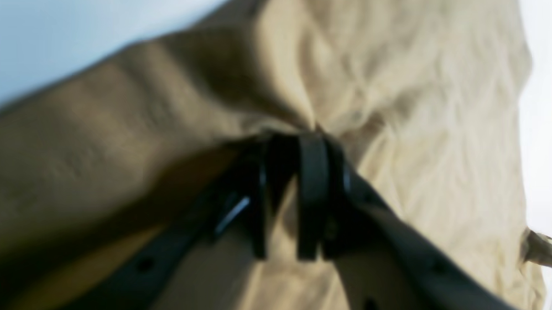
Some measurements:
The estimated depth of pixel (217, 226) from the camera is 7.5 cm.
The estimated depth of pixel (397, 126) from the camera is 15.7 cm.
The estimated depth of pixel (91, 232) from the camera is 8.8 cm.
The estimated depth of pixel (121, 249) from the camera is 9.1 cm.
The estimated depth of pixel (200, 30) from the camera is 9.4 cm.
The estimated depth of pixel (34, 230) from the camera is 8.0 cm.
